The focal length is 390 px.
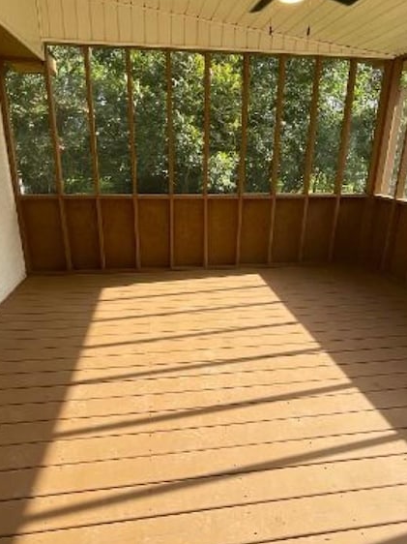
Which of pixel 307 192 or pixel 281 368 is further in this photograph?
pixel 307 192

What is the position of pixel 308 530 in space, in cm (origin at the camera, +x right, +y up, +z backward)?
(47, -115, -179)

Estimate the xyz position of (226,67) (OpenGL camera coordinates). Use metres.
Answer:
(0.36, 3.17, -5.86)

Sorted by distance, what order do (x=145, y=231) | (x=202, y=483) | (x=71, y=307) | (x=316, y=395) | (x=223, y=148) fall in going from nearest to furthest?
(x=202, y=483) < (x=316, y=395) < (x=71, y=307) < (x=145, y=231) < (x=223, y=148)

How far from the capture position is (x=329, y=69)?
645 cm

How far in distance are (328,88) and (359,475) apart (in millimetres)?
5957

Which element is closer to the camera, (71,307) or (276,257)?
(71,307)

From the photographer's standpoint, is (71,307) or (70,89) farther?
(70,89)

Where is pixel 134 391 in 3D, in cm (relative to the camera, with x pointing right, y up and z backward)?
(-48, -82, -270)

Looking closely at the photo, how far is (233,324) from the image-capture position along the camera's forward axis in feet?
12.2

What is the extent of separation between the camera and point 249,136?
21.5 ft

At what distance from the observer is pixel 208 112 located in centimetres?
473

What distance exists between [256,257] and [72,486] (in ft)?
13.3

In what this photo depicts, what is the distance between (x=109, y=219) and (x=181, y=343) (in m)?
2.39

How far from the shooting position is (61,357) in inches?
123

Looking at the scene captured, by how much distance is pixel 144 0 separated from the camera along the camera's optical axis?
13.1 feet

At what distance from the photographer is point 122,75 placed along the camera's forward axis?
19.2 feet

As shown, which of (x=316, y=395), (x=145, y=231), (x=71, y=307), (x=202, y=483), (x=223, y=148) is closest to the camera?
(x=202, y=483)

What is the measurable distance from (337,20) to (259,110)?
2731mm

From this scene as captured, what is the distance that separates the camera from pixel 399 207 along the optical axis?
196 inches

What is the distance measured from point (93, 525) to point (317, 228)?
4669mm

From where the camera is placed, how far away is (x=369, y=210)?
5432 millimetres

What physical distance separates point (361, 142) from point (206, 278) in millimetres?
2916
